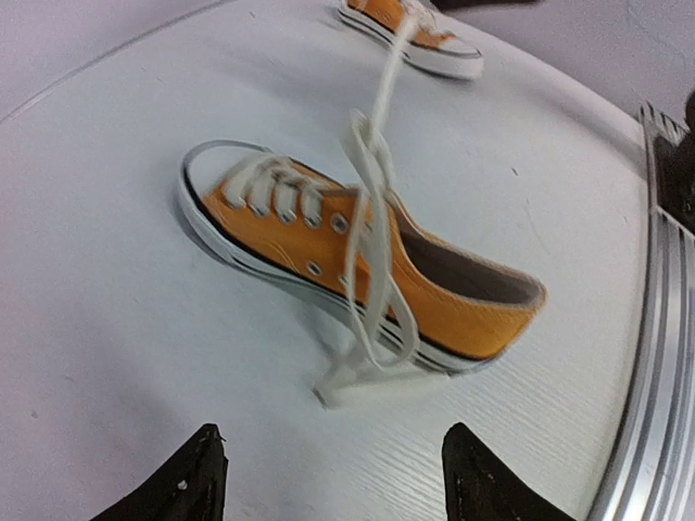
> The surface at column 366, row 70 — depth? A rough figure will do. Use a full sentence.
Looking through the camera, the surface at column 366, row 70 is about 16in away.
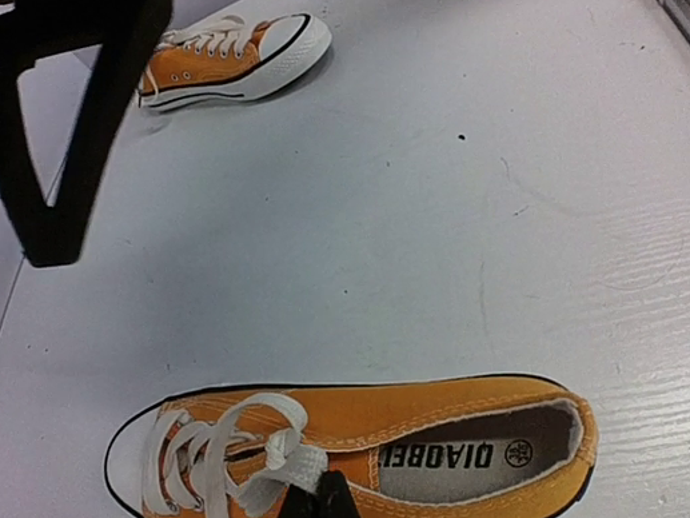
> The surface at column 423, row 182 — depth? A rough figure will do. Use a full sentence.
Looking through the camera, the surface at column 423, row 182 is about 10in away.
